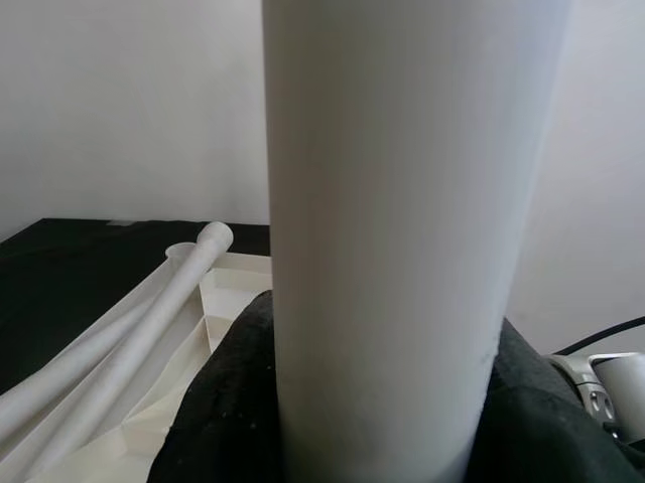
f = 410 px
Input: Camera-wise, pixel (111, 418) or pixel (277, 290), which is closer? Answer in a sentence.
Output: Pixel (277, 290) is nearer the lens.
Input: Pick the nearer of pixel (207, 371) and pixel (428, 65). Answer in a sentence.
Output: It looks like pixel (428, 65) is nearer.
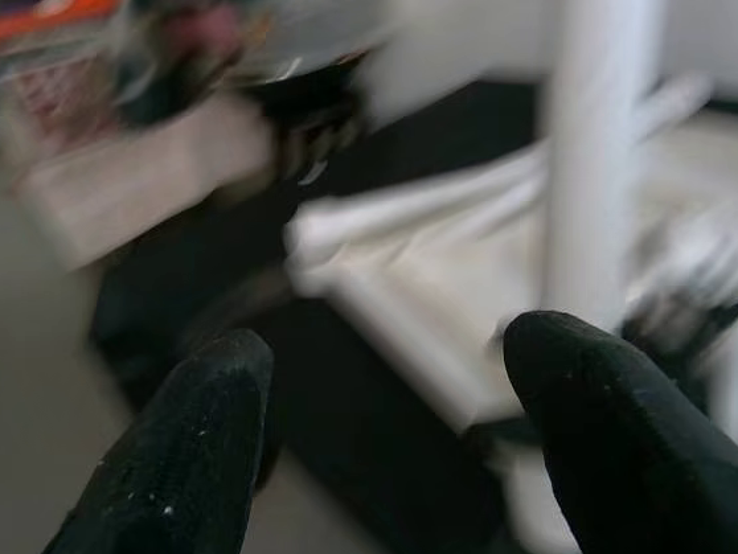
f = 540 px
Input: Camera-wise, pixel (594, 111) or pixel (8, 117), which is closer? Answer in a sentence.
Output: Pixel (594, 111) is nearer the lens.
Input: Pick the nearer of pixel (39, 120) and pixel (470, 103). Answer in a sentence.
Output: It looks like pixel (470, 103) is nearer.
